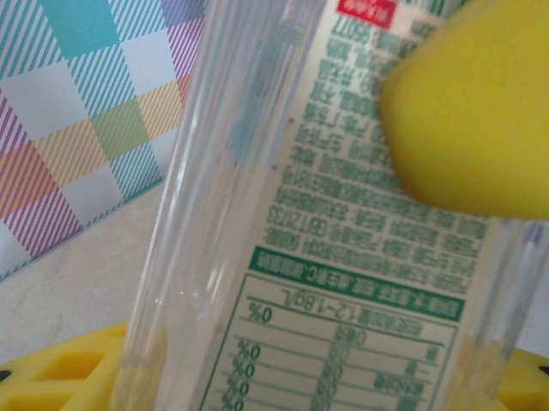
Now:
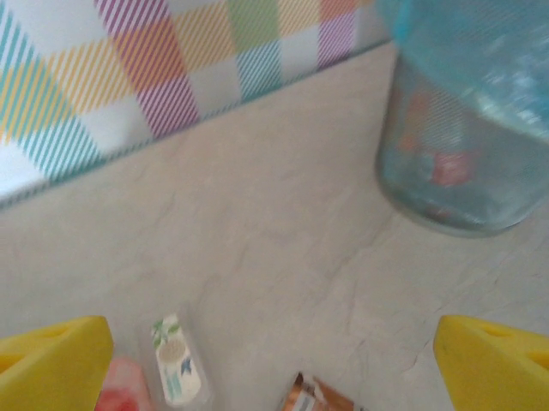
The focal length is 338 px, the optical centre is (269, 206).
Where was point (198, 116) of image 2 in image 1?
[80, 225]
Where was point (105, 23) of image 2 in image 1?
out of view
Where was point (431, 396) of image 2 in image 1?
out of view
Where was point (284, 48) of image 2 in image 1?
[156, 147]
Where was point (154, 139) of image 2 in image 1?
[32, 259]
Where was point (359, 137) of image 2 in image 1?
hidden
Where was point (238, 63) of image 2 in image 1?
[112, 169]
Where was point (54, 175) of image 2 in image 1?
out of view
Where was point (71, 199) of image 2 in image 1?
out of view
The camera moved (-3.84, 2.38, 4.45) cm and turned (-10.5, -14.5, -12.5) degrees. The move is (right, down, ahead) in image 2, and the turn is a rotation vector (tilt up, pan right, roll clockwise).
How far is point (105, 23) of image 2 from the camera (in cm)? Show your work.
Same point in image 1: out of view, so can't triangulate
Estimated depth ≈ 42.6 cm
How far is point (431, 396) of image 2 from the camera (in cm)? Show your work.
Same point in image 1: out of view, so can't triangulate
Estimated depth ≈ 32.3 cm
